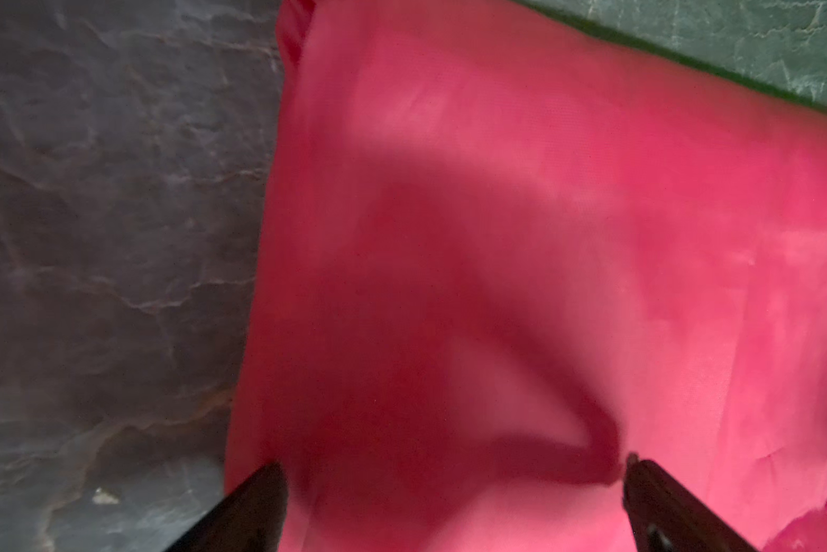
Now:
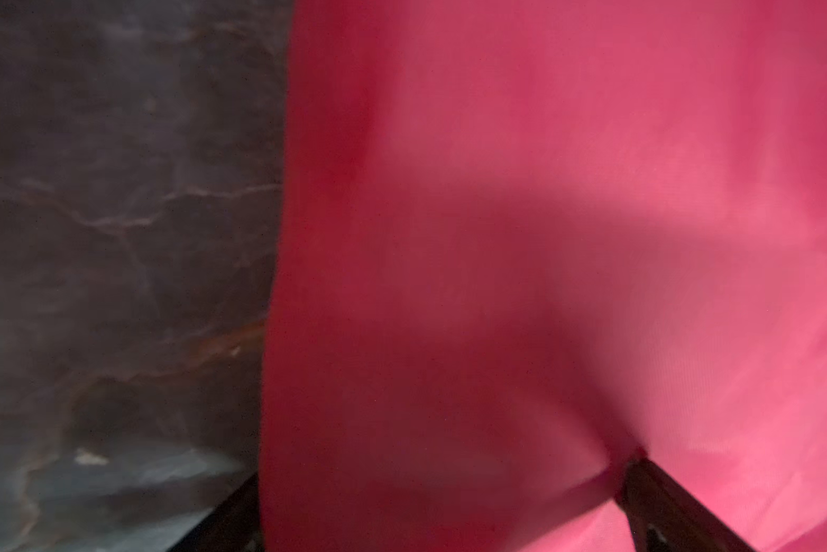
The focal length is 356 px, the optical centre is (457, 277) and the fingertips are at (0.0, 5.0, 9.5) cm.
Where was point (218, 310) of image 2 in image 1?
[222, 370]
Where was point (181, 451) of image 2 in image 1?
[181, 491]
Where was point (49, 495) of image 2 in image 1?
[65, 533]
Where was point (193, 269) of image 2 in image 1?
[207, 338]
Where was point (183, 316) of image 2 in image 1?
[195, 375]
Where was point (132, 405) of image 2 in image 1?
[146, 450]
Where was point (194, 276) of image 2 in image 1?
[207, 343]
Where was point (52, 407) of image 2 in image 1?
[83, 452]
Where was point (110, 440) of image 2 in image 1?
[124, 482]
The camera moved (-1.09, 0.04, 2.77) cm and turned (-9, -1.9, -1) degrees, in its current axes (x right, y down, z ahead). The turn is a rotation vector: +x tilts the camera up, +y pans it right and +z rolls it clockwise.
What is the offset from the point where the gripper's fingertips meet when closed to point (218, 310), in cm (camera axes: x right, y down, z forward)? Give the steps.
In image 1: (222, 370)
Lens distortion: small
Corrected for the turn = (222, 370) rotated by (9, 1.9, 1) degrees = (243, 307)
Parallax in x = 243 - 218 = 25 px
Pixels from centre = 243 - 457 = -214 px
Depth = (focal length · move right - pixels from centre · move ahead) / parallax = (356 · (-1.09) - (-214) · 2.77) / 25 = (-388.04 - (-592.78)) / 25 = 204.74 / 25 = 8.2 cm
Right of the camera = (x - centre x) · depth / focal length = (218 - 457) · 8.2 / 356 = -5.5 cm
Down from the camera = (y - centre y) · depth / focal length = (310 - 277) · 8.2 / 356 = 0.8 cm
Offset = (right, down, depth) - fingertips = (-5.5, 0.8, 8.2) - (0.0, 5.0, 9.5) = (-5.5, -4.2, -1.3) cm
If I closed now, would that point be between the fingertips? no
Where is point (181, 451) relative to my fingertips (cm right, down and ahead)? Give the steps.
In image 1: (181, 491)
Lens distortion: small, but non-square pixels can throw off triangulation
Estimated depth ≈ 8.8 cm
Right of the camera ≈ -6.8 cm
Down from the camera ≈ 4.0 cm
Offset = (right, down, depth) - fingertips = (-6.8, 4.0, 8.8) - (0.0, 5.0, 9.5) = (-6.8, -1.0, -0.7) cm
If I closed now, would that point be between the fingertips? no
